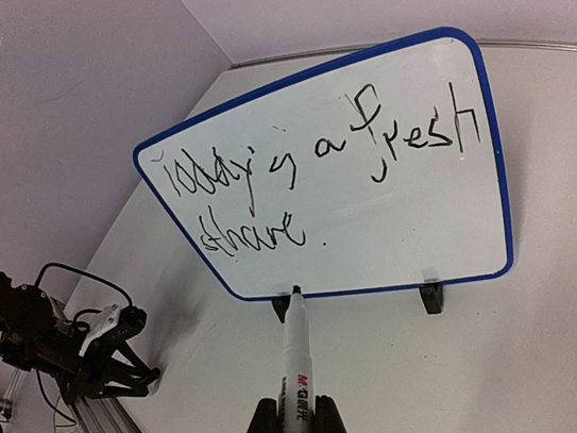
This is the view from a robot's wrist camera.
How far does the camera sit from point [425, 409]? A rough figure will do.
Approximately 268 mm
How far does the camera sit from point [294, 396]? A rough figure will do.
Approximately 92 mm
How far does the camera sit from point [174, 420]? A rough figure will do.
Approximately 395 mm
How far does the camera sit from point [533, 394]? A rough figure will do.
Approximately 224 mm
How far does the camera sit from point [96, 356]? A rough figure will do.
Approximately 390 mm
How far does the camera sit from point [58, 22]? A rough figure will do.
Approximately 605 mm
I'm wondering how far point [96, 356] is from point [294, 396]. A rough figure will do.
Approximately 403 mm
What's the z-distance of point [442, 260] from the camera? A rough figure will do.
Approximately 281 mm
